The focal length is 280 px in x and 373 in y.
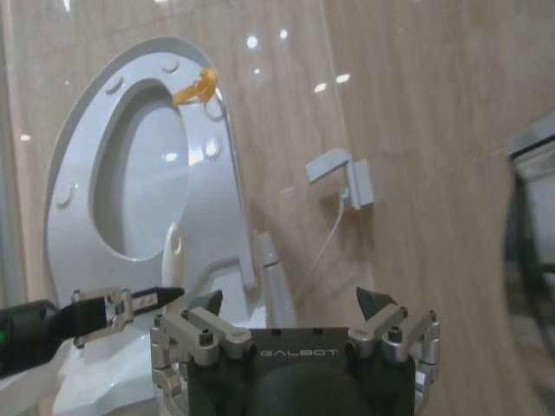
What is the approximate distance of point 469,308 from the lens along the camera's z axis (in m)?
0.347

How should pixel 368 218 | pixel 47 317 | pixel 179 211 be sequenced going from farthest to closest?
pixel 368 218 → pixel 179 211 → pixel 47 317

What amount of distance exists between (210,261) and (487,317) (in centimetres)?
40.0

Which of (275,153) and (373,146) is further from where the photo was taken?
(275,153)

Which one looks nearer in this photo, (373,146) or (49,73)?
(373,146)

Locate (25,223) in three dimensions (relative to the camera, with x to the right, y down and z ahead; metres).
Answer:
(-0.804, 0.030, 0.878)

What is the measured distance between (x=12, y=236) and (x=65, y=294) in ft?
1.911

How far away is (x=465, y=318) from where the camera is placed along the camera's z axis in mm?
358

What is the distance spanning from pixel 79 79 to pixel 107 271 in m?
0.681

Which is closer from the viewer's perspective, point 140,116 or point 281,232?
point 140,116

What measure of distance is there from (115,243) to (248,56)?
59.5 cm

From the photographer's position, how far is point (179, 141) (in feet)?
1.969

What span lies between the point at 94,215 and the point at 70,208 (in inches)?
1.53

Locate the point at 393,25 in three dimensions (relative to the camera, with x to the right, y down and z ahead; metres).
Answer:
(0.182, -0.225, 0.454)

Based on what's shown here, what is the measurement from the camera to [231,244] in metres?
0.493

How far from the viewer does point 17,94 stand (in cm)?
92.1

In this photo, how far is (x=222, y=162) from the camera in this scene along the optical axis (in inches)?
19.82

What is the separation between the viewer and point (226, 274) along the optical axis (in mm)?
498

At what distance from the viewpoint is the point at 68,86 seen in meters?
0.916

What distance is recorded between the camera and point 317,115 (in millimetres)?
888

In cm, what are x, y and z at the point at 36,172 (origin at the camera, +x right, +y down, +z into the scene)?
(-78.2, -9.1, 89.4)

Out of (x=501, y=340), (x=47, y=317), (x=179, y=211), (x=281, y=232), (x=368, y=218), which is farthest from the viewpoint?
(x=281, y=232)

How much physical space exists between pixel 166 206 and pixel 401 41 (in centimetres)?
48.3
